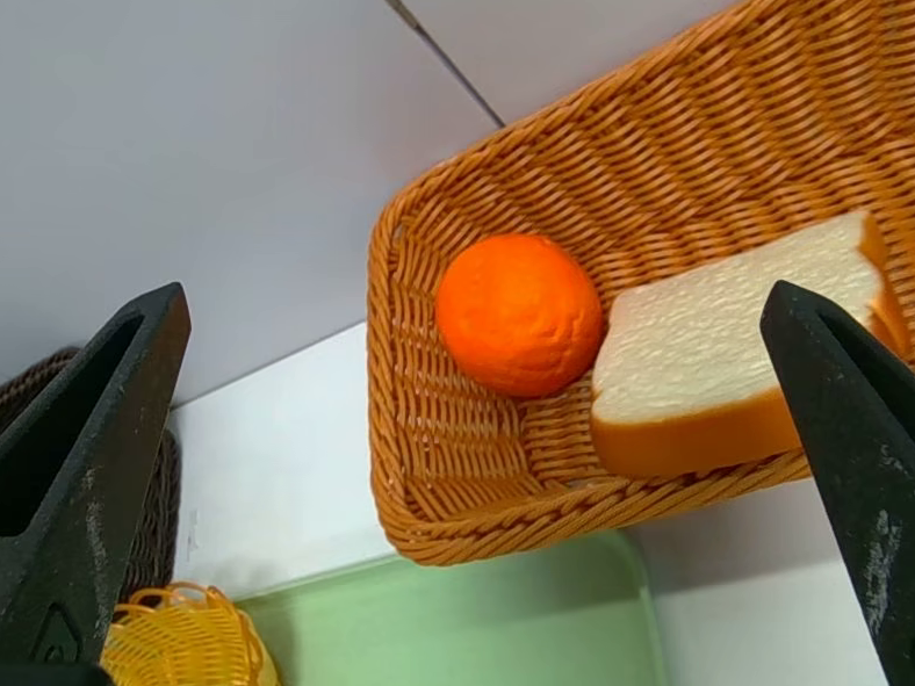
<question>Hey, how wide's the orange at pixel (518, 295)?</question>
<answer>70 mm</answer>
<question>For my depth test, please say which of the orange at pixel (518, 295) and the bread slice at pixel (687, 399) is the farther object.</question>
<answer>the orange</answer>
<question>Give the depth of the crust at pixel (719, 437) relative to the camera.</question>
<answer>229 mm</answer>
